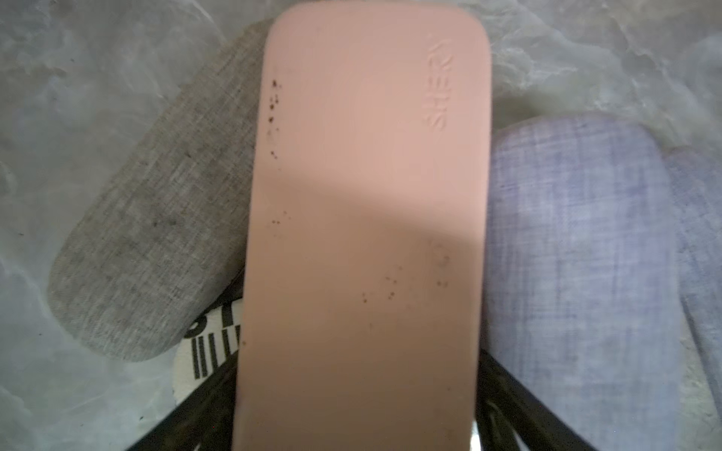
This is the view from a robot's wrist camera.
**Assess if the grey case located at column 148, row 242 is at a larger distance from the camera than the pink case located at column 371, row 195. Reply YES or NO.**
YES

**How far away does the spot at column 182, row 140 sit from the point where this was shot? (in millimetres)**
100 mm.

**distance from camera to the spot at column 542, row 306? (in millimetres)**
Looks like 82 mm.

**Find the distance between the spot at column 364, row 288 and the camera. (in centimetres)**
It's 7 cm away.

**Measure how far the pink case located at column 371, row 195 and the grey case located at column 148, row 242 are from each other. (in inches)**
Roughly 4 in in a straight line.

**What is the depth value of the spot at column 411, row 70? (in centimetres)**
It's 7 cm away.

